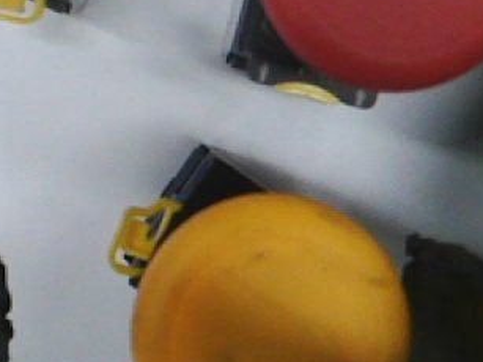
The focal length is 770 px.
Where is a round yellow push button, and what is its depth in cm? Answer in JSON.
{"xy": [272, 328], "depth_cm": 10.3}
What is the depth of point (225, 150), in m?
0.178
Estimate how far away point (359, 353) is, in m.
0.103
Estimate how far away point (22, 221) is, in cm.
17.6
